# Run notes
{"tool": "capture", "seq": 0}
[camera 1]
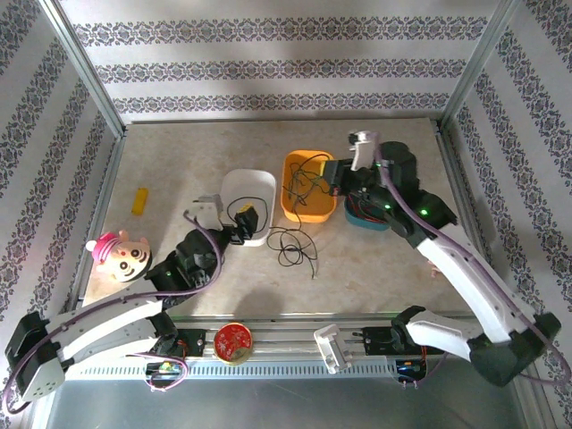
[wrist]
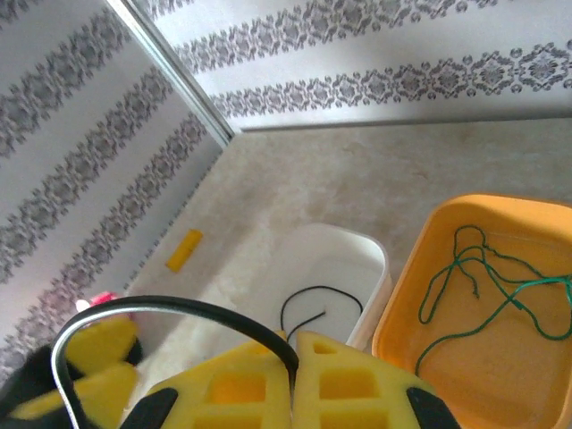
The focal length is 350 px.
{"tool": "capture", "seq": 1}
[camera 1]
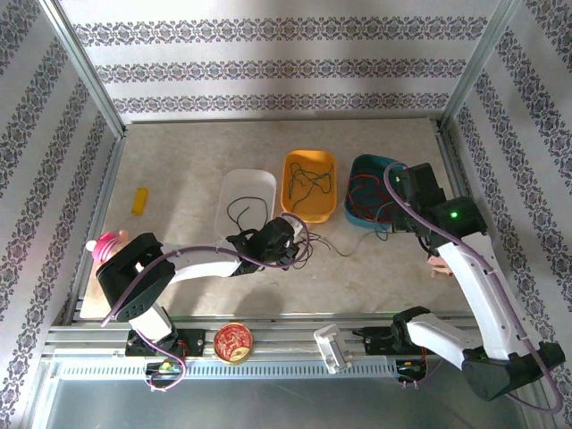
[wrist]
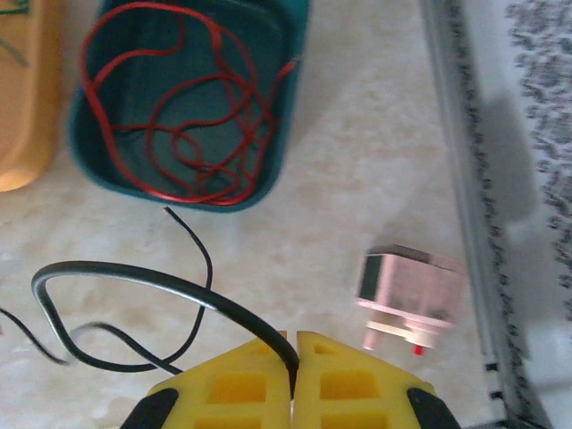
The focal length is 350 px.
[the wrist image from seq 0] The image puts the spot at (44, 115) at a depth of 0.634 m.
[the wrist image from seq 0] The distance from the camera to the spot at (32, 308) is 0.656 m.
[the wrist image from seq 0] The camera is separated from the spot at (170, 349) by 0.572 m.
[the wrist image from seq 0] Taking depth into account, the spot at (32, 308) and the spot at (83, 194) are 0.235 m apart.
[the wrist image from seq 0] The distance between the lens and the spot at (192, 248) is 0.698 m.
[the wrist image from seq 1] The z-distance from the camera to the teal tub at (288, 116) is 0.290 m.
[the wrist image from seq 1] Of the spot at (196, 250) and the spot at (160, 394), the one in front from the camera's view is the spot at (160, 394).
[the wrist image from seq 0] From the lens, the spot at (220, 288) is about 0.602 m away.
